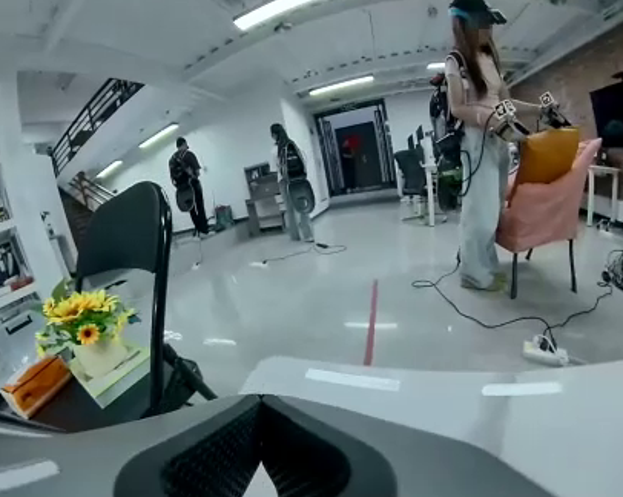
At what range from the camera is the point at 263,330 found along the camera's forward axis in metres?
1.222

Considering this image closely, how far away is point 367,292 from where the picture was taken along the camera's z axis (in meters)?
1.490

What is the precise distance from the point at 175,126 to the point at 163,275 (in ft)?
16.493

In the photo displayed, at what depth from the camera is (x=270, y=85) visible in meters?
3.775

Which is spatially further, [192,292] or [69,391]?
[192,292]

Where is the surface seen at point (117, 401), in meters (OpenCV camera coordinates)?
(-0.351, 0.280, 0.276)

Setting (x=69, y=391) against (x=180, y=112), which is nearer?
(x=69, y=391)

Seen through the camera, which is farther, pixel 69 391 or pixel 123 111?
pixel 123 111

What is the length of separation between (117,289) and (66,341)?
1907 millimetres

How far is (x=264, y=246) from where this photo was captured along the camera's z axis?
10.631 ft

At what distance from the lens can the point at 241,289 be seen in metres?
1.871

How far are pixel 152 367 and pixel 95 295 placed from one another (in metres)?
0.206

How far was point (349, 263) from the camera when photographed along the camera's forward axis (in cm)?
205.8

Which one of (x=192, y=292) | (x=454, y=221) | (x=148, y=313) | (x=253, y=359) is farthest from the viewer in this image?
(x=454, y=221)

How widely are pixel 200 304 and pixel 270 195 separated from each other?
2834mm

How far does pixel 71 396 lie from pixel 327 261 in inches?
79.94

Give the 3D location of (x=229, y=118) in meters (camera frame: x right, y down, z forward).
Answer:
(-1.466, -2.535, 4.030)

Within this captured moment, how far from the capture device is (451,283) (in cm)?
143.1

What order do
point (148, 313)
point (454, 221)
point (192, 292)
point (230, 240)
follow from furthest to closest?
point (230, 240) > point (454, 221) > point (192, 292) > point (148, 313)

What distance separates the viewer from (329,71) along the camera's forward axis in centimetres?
413.1

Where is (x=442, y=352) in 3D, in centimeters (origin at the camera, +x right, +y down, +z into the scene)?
(55.9, 40.7, 87.1)

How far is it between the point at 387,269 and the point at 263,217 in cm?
299.8

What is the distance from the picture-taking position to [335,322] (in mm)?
1207
